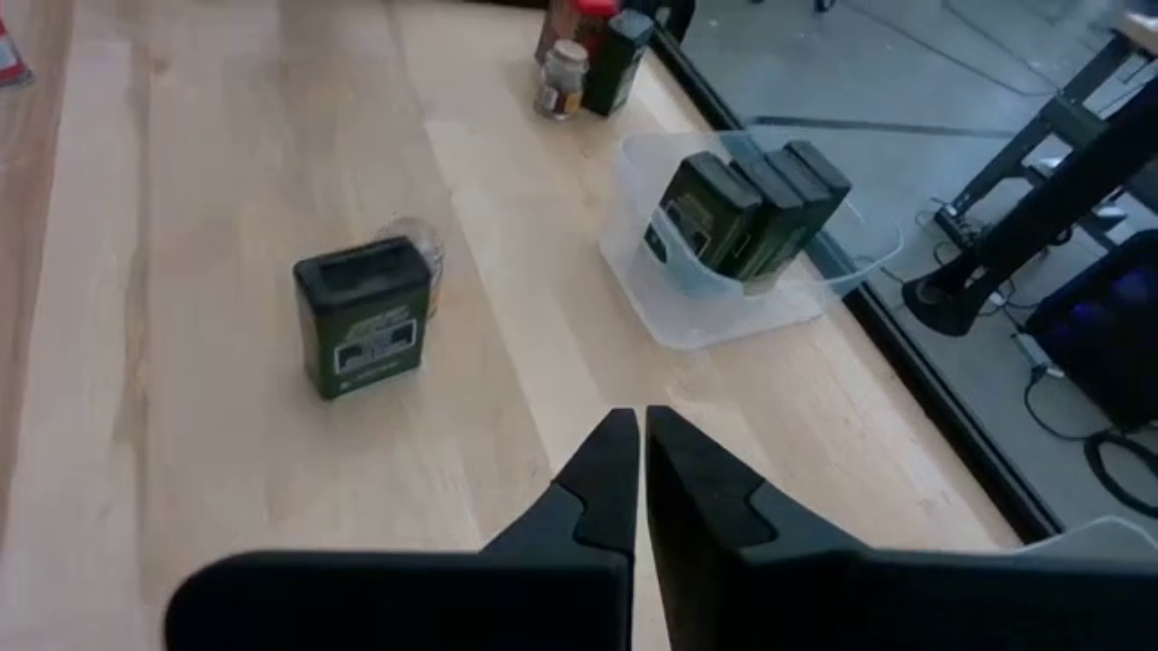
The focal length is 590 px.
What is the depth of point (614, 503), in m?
0.067
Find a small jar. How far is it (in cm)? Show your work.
Pixel: (565, 64)
Edges: (554, 118), (570, 40)
Size in pixels = √((570 - 554)² + (118 - 40)²) = 80 px
Actual size ≈ 6.6 cm
Distance from the camera = focal length × actual size / size in pixels = 590 × 6.6 / 80 = 48.7 cm
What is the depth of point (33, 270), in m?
0.309
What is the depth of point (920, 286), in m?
2.108
